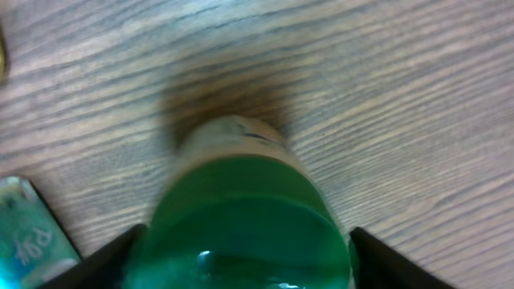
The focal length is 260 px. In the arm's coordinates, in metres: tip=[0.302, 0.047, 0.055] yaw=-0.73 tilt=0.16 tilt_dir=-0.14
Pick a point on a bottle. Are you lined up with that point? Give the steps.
Bottle: at (243, 233)
Spot straight below the gripper: (240, 167)
Error right in the picture ~ -0.005 m
Error up in the picture ~ 0.020 m (measured parallel to the ground, though from here the point appears below the landing spot)
Picture right, in the arm's axes = (cos(yaw), sin(yaw)) = (cos(-0.73), sin(-0.73)) = (0.745, -0.667)
Picture up, in the arm's axes = (-sin(yaw), cos(yaw)) = (0.667, 0.745)
Move = error right * picture right + error up * picture up = -0.005 * (0.745, -0.667) + 0.020 * (0.667, 0.745) = (0.010, 0.018) m
New position = tip + move = (0.302, 0.047) + (0.010, 0.018) = (0.312, 0.065) m
Length of the move = sqrt(0.010**2 + 0.018**2) = 0.021 m
Lined up (within 0.02 m)? 0.021 >= 0.02, so no
